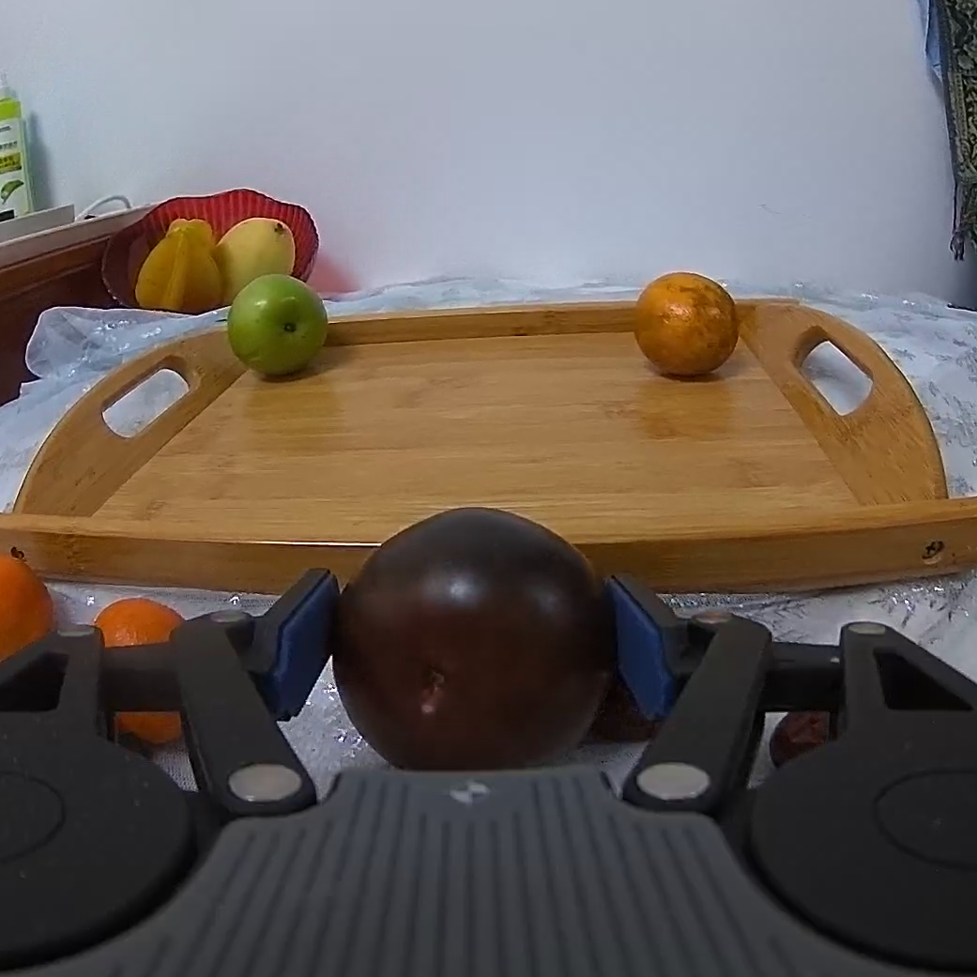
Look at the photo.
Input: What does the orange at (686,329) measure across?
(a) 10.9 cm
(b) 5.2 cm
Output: (b)
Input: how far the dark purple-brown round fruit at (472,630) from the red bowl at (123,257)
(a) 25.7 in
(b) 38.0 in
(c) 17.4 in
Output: (a)
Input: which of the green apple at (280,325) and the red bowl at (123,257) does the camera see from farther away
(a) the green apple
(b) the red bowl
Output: (b)
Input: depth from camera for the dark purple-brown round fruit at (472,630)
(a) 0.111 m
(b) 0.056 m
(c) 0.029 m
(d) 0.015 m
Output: (a)
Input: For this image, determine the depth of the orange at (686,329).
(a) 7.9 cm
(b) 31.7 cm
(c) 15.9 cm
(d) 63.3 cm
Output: (b)
